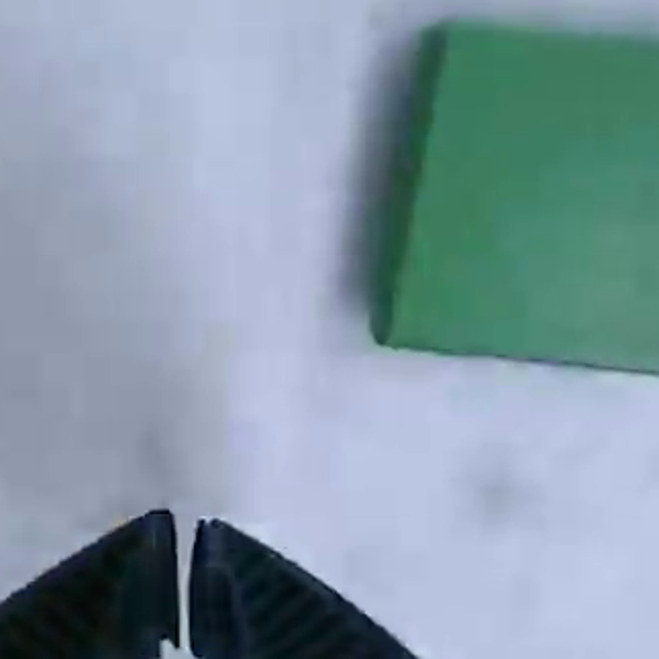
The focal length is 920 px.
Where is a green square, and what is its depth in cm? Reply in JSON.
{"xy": [570, 192], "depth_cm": 9.8}
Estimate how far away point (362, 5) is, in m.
0.10
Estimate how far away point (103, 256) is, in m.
0.11
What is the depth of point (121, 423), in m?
0.12
